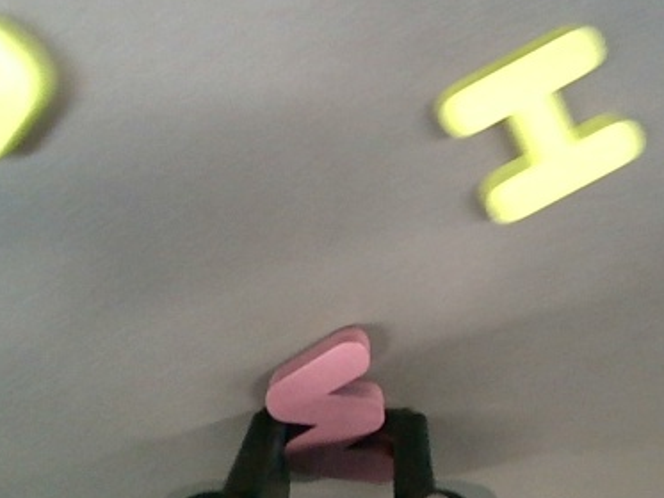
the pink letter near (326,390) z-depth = 0.151 meters.
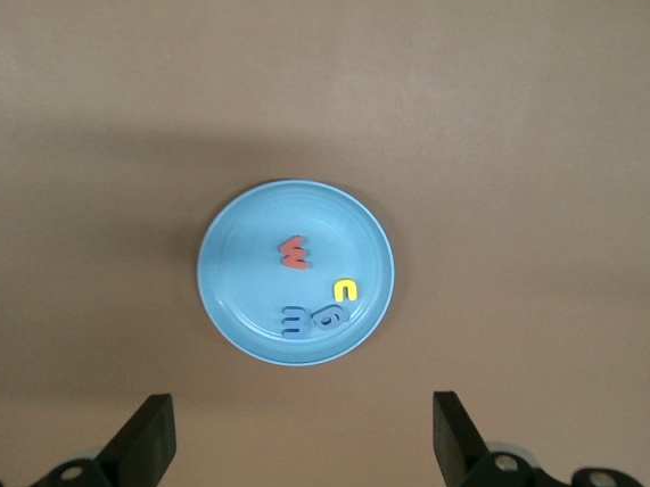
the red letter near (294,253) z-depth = 0.454 meters.
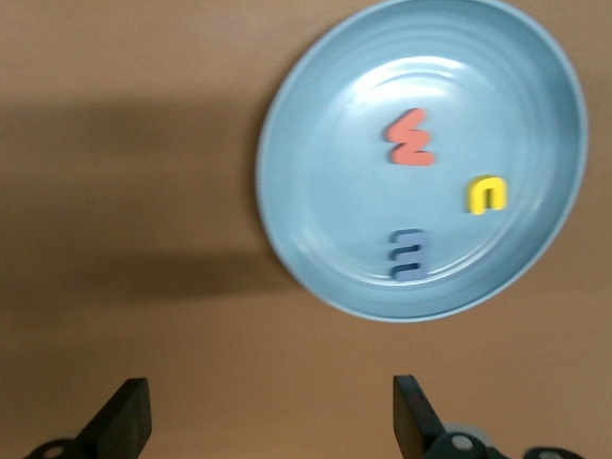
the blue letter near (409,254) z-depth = 0.281 meters.
